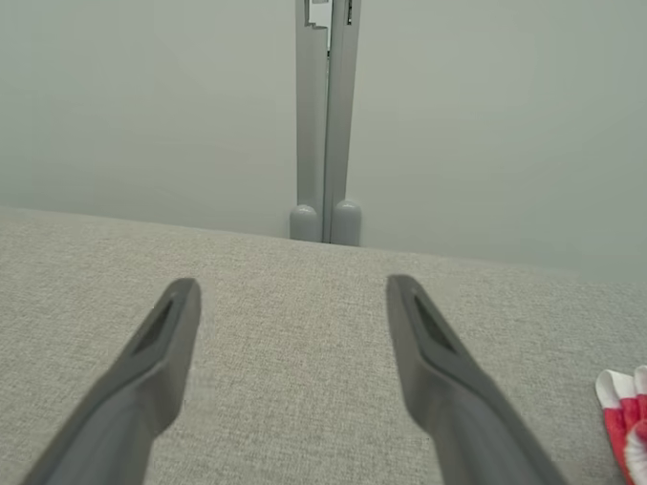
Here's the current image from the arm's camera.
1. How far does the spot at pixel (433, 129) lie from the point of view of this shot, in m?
It's about 0.586 m away.
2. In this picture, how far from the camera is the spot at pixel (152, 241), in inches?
It's about 12.9 in away.
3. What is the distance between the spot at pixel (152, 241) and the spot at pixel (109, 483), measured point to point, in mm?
My estimate is 287 mm.
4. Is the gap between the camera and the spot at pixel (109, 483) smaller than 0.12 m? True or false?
True
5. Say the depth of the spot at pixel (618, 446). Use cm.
Somewhere near 19.6 cm.
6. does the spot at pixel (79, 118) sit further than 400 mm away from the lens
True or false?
True
